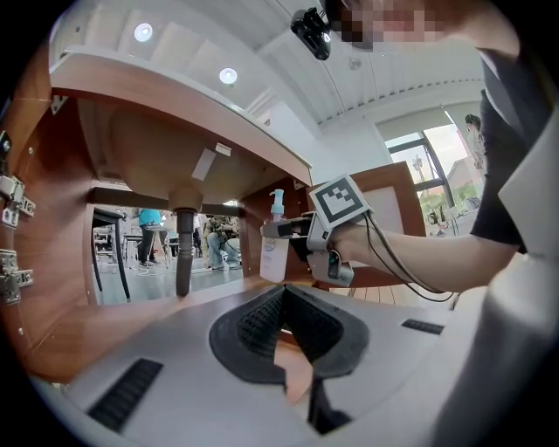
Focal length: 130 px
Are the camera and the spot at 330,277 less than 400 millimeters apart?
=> Yes
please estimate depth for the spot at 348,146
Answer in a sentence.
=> I'd estimate 2153 millimeters.
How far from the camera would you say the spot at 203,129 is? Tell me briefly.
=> Somewhere near 136 millimeters.
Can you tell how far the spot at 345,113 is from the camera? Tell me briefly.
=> Maybe 2045 millimeters.
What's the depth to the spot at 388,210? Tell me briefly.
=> Roughly 258 millimeters from the viewpoint.
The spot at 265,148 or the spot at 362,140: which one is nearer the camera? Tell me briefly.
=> The spot at 265,148, I think.
